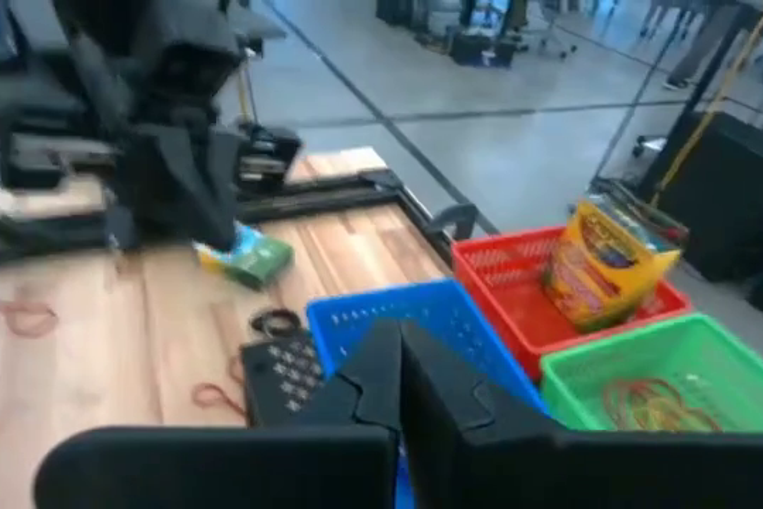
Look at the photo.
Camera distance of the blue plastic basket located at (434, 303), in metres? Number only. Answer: 0.330
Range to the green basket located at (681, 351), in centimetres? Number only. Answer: 33.9
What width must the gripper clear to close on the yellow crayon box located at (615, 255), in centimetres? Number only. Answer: 10.7
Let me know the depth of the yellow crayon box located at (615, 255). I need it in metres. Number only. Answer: 0.336
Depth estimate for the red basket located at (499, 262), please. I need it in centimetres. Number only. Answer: 38.9
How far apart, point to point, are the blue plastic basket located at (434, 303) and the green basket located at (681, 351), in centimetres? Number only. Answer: 19.2
